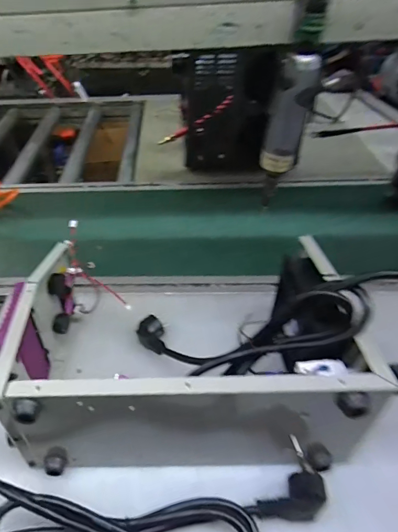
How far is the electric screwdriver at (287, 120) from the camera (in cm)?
47.6
